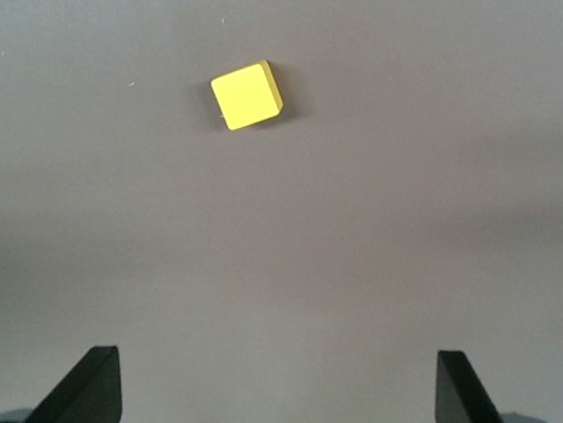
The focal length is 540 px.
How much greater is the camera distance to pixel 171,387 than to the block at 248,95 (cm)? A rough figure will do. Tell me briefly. By about 18 centimeters.
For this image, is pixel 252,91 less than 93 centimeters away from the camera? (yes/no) Yes.
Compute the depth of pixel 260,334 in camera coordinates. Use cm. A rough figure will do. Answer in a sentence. The depth is 63 centimeters.
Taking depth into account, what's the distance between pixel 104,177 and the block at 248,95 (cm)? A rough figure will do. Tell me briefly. Approximately 19 centimeters.
